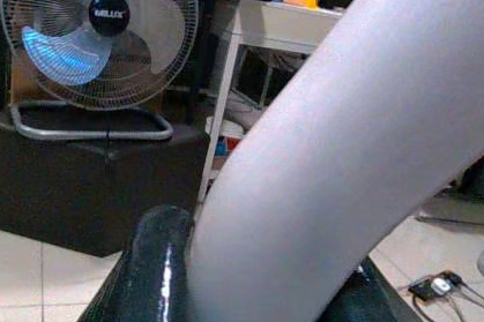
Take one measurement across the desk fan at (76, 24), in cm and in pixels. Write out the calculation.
Actual span ≈ 42.6 cm
Edges: (2, 24), (195, 24)
Span in pixels = 195 - 2 = 193 px
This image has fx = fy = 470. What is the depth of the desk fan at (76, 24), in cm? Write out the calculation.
Distance from the camera = focal length · actual span / span in pixels = 470 · 42.6 / 193 = 103.7 cm
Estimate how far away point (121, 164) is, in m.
1.069
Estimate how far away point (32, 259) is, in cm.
109.9
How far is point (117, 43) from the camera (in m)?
1.053
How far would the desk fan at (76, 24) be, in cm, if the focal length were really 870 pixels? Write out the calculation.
Distance from the camera = focal length · actual span / span in pixels = 870 · 42.6 / 193 = 192.0 cm
